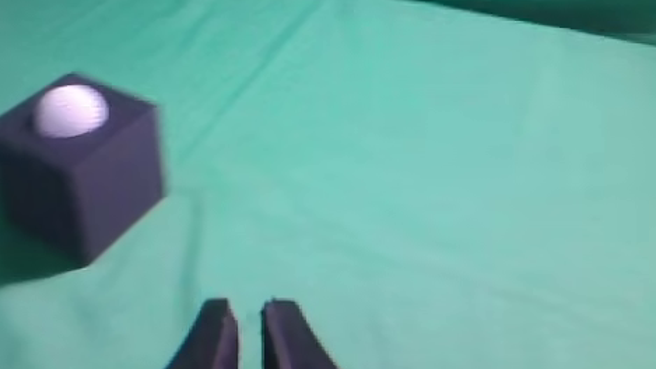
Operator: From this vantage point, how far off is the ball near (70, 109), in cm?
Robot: 41.9 cm
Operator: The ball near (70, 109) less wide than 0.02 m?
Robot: nope
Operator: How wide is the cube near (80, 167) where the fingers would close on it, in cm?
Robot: 12.0 cm
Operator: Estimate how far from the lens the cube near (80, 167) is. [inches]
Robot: 15.8 in
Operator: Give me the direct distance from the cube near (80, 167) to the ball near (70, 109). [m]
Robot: 0.040 m
